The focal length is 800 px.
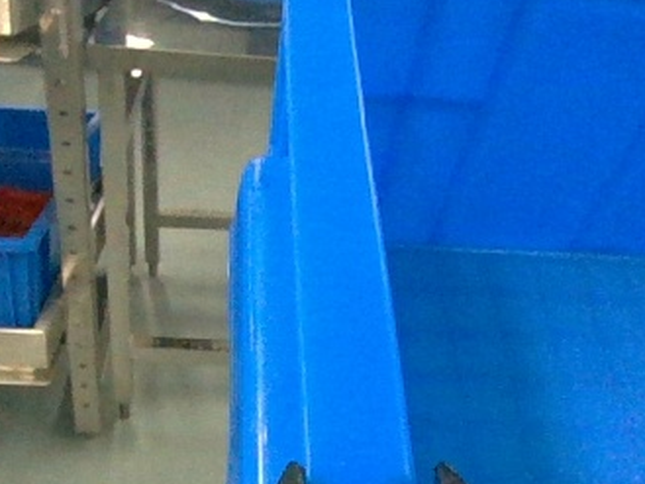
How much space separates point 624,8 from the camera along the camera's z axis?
24.9 cm

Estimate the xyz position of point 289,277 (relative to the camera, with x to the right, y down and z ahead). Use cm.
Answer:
(-0.6, 0.6, 13.4)

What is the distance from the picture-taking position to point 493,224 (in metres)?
0.340

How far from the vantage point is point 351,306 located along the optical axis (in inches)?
4.54

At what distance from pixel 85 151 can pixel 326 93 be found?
1120 mm

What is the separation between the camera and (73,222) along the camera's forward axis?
4.112 feet

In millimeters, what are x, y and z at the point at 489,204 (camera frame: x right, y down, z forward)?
(68, -15, 331)

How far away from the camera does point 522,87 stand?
27.9cm

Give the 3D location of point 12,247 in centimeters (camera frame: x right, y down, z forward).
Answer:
(-45.5, 0.9, 116.8)

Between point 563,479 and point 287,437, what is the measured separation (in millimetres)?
199

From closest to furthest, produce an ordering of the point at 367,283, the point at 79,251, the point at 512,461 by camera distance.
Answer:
1. the point at 367,283
2. the point at 512,461
3. the point at 79,251

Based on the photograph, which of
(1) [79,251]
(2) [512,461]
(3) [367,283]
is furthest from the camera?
(1) [79,251]

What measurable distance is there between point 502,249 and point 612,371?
7.0 centimetres

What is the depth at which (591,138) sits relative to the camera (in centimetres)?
30.6

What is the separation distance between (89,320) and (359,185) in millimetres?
1284

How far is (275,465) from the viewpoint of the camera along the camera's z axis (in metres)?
0.108

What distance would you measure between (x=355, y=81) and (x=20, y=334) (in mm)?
1162

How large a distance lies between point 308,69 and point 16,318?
3.840 ft

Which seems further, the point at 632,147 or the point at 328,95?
the point at 632,147

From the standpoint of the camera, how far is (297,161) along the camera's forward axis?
0.138 m

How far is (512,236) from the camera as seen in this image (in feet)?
1.132

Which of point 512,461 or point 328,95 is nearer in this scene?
point 328,95
